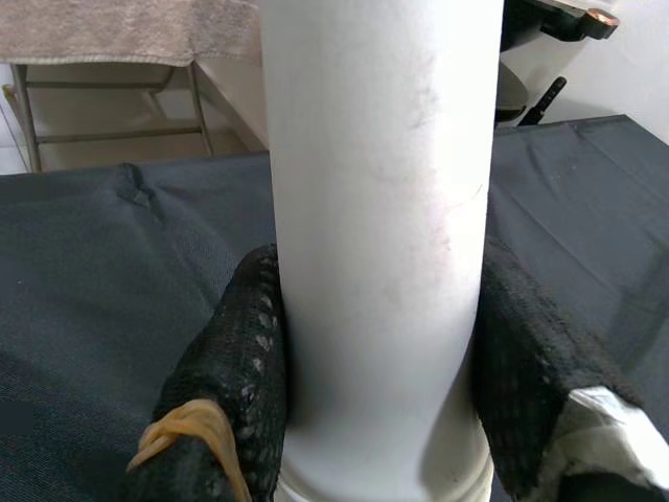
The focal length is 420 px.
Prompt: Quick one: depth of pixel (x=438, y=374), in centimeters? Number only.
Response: 6.7

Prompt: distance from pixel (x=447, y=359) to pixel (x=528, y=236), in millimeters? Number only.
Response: 258

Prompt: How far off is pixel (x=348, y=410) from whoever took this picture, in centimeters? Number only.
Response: 6.9

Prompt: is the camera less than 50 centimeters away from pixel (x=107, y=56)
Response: No.

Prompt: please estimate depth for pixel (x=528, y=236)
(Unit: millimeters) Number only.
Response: 295

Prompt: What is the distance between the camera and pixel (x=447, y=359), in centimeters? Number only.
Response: 6.7

